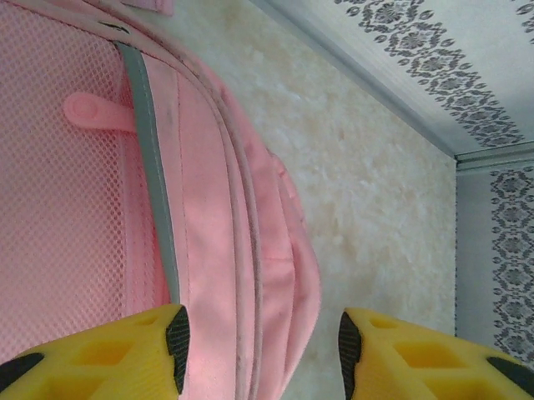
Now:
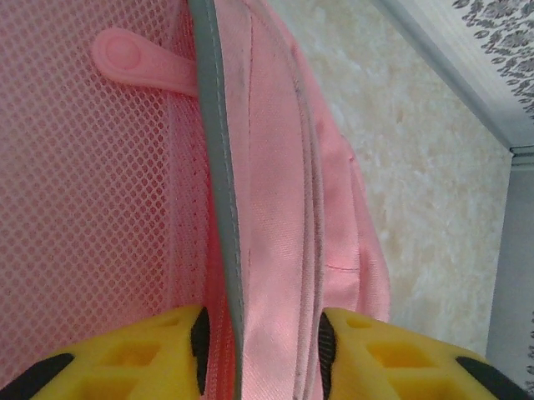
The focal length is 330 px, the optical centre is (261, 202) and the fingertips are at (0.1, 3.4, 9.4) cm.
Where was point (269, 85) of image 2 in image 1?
[195, 121]
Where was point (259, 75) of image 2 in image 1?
[185, 114]
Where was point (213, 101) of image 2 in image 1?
[147, 135]
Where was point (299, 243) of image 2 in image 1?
[230, 235]
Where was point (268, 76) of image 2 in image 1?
[193, 114]
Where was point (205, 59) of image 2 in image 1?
[140, 108]
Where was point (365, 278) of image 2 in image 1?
[298, 266]
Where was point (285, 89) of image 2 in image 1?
[209, 122]
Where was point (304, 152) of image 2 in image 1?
[228, 167]
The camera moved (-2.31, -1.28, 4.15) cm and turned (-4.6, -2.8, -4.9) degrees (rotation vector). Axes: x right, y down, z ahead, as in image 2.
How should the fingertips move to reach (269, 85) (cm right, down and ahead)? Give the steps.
Match in image 1: (195, 121)
Lens distortion: small
Without the rotation = (195, 121) rotated by (4.6, 2.8, 4.9) degrees = (219, 88)
Shift in x = 219 - 269 = -50 px
Pixels from centre = 219 - 261 = -42 px
Depth = (focal length * move right - pixels from centre * move ahead) / shift = (330 * (-2.31) - (-42) * 4.15) / (-50) = (-762.3 - (-174.3)) / (-50) = -588 / (-50) = 11.8 cm
Right of the camera = (x - centre x) * depth / focal length = (269 - 261) * 11.8 / 330 = 0.3 cm
Down from the camera = (y - centre y) * depth / focal length = (85 - 202) * 11.8 / 330 = -4.2 cm
From the fingertips = (right, down, depth) - fingertips = (0.3, -4.2, 11.8) - (0.1, 3.4, 9.4) = (0.2, -7.6, 2.4) cm
Is that point where the fingertips would close? no
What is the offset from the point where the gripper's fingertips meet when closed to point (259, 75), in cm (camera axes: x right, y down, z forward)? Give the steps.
Match in image 1: (185, 114)
Lens distortion: small
Without the rotation = (185, 114) rotated by (4.6, 2.8, 4.9) degrees = (209, 80)
Shift in x = 209 - 259 = -50 px
Pixels from centre = 209 - 261 = -52 px
Depth = (focal length * move right - pixels from centre * move ahead) / shift = (330 * (-2.31) - (-52) * 4.15) / (-50) = (-762.3 - (-215.8)) / (-50) = -546.5 / (-50) = 10.9 cm
Right of the camera = (x - centre x) * depth / focal length = (259 - 261) * 10.9 / 330 = -0.1 cm
Down from the camera = (y - centre y) * depth / focal length = (75 - 202) * 10.9 / 330 = -4.2 cm
From the fingertips = (right, down, depth) - fingertips = (-0.1, -4.2, 10.9) - (0.1, 3.4, 9.4) = (-0.2, -7.6, 1.5) cm
Is that point where the fingertips would close? no
